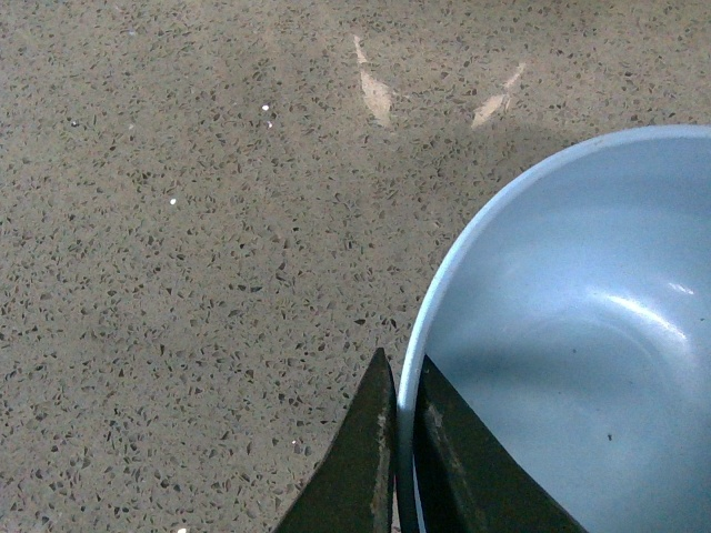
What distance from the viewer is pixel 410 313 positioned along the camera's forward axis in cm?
15.6

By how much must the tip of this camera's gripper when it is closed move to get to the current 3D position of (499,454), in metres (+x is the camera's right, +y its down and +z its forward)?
(0.013, 0.007, -0.033)

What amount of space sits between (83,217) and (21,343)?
5.3cm

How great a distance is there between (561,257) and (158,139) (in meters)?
0.164

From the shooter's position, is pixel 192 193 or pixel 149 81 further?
pixel 149 81

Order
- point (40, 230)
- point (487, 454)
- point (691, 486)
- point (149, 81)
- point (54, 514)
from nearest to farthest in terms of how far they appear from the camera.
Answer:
point (487, 454), point (691, 486), point (54, 514), point (40, 230), point (149, 81)

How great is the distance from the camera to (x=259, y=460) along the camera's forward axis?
0.144 metres

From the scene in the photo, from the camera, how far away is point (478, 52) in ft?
0.629

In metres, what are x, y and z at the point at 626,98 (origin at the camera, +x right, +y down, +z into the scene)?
(0.111, -0.072, 0.180)

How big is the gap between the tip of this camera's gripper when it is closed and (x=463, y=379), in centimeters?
2.8

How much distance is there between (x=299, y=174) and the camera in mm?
177

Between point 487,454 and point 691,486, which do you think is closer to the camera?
point 487,454

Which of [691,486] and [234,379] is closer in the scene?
[691,486]

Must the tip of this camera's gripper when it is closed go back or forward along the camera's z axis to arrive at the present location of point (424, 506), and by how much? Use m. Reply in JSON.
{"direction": "back", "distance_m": 0.021}

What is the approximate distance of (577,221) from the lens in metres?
0.116

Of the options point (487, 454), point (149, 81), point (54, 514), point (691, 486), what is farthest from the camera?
point (149, 81)

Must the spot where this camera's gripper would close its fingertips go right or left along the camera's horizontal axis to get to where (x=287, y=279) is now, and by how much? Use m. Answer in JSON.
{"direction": "left", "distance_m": 0.034}

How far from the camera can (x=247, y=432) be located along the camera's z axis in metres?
0.147

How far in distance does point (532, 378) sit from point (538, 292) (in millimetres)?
25

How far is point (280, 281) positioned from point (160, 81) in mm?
113

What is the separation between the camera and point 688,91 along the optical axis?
17.9cm

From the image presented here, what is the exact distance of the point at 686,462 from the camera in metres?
0.122

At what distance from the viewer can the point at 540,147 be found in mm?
175

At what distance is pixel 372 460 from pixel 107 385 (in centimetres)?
12.6

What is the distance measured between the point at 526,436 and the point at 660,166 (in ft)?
0.254

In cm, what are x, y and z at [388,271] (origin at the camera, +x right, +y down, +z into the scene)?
(1.2, -0.1, 16.1)

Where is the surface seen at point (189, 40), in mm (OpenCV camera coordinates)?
(-78, -109, 205)
